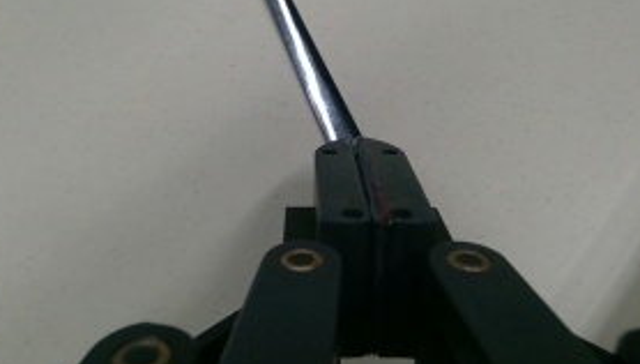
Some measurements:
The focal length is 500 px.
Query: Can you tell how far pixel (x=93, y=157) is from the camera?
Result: 4.7in
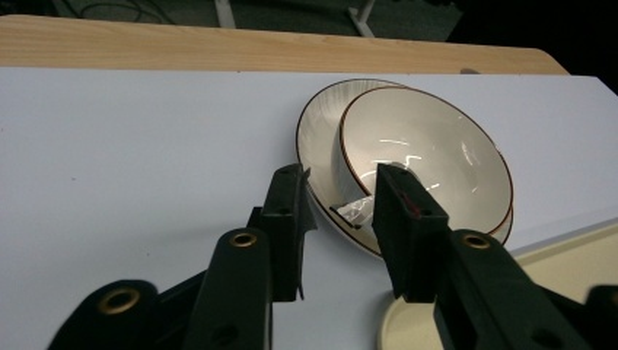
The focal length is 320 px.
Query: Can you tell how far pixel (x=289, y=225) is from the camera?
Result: 3.0in
